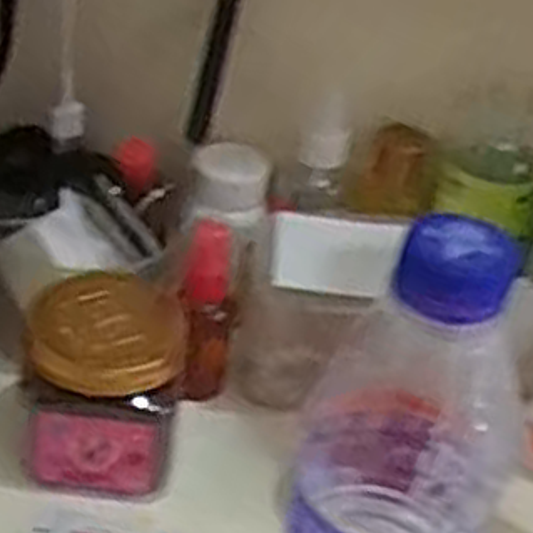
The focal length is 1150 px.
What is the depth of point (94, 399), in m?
0.493
